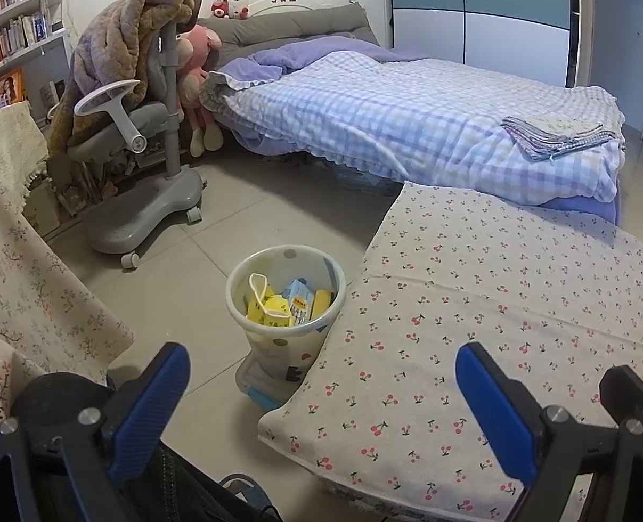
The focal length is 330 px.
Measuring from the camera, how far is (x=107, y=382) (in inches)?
24.69

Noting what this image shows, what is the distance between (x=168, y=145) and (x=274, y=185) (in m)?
0.513

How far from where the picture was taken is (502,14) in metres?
1.648

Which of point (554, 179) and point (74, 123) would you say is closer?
point (554, 179)

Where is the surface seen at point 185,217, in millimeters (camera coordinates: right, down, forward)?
(-564, -179, 1272)

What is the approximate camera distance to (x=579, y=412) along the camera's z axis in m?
0.267

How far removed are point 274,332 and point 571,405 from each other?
15.82 inches

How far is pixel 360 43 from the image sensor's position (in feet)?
5.432

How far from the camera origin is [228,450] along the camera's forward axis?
579 millimetres

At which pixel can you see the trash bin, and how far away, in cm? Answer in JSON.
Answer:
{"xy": [286, 292], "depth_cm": 57.2}

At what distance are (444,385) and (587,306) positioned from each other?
29.0cm

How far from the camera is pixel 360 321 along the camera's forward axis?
16.88 inches

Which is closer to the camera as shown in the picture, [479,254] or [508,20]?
[479,254]

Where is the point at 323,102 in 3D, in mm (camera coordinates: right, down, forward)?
(7, -530, 1004)

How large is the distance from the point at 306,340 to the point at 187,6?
1263mm

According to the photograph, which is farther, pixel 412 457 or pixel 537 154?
pixel 537 154

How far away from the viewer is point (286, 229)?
1152mm

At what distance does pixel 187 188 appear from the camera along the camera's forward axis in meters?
1.266
